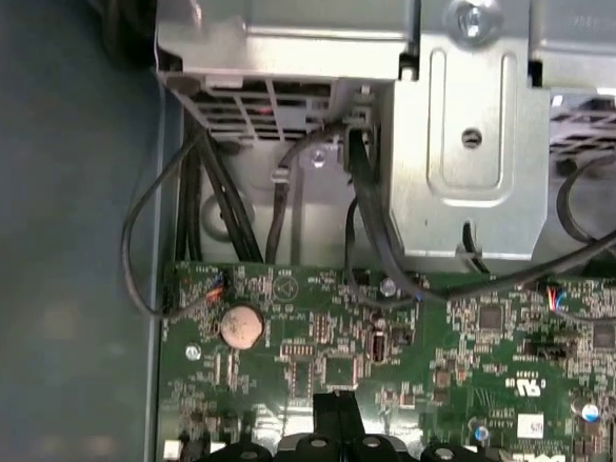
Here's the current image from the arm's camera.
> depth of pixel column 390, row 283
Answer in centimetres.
20.4 cm
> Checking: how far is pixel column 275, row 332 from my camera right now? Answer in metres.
0.205 m
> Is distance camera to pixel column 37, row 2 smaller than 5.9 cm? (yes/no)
no
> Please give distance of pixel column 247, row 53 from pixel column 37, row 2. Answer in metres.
0.055 m
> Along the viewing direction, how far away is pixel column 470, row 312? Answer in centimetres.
20.6 cm
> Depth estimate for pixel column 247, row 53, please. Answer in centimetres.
12.8 cm
